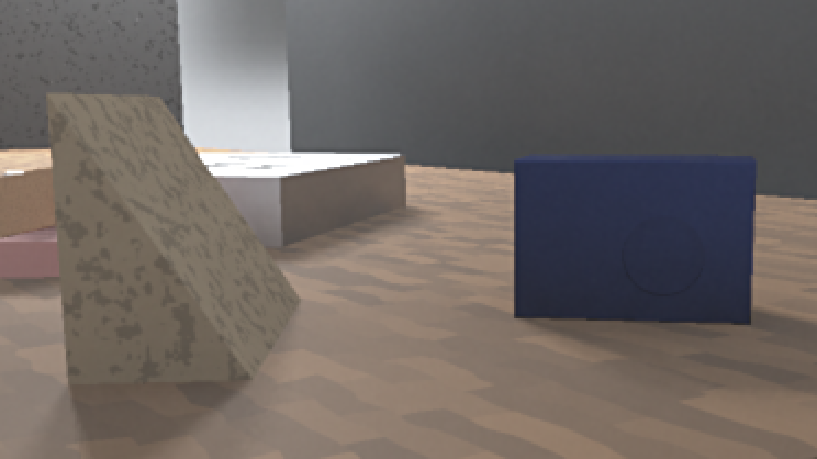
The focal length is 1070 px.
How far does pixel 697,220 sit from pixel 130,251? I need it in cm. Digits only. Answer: 14
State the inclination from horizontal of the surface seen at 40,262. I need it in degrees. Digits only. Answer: 90
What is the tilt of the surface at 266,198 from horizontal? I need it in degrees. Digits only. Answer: 90
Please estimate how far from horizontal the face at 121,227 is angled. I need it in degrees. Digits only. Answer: 90
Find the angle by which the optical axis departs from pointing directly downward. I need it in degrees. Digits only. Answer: 83
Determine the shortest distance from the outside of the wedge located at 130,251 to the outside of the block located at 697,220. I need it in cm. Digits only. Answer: 6
